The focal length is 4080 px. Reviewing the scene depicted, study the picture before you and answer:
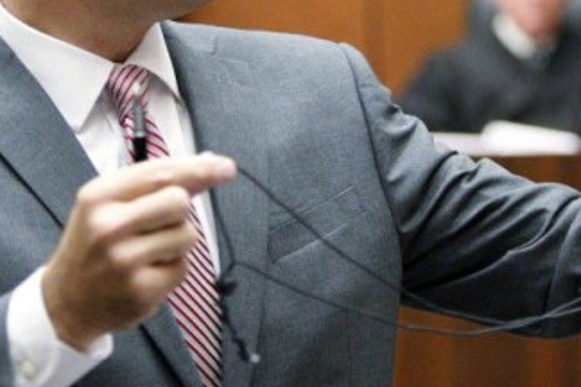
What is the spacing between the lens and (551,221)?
3733 millimetres

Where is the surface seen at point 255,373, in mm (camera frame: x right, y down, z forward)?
(-30, 152, 3445)

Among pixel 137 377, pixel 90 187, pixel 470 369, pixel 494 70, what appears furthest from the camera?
pixel 494 70

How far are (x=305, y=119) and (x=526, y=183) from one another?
0.22 m

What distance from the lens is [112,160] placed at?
359 cm

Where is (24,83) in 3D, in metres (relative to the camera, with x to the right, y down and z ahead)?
(-0.23, -0.10, 3.58)

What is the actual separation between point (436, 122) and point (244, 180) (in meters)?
8.88

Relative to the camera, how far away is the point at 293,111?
12.3 feet

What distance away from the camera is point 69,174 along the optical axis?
3463 mm

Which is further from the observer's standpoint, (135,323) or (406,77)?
(406,77)

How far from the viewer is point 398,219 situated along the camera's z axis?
12.3 feet

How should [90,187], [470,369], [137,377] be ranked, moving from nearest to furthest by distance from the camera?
[90,187] < [137,377] < [470,369]

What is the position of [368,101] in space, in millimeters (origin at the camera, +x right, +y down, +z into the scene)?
(74, -88, 3866)

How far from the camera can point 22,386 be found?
2.91 m

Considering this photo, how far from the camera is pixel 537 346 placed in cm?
996

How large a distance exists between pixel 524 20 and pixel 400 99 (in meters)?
0.63

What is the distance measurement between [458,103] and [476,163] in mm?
8593

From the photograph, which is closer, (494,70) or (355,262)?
(355,262)

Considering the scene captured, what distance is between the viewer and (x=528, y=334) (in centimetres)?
385

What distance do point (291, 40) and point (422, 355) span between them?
6018 millimetres

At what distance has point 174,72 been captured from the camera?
147 inches

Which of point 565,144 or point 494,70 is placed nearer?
point 565,144

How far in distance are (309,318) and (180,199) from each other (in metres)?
0.79
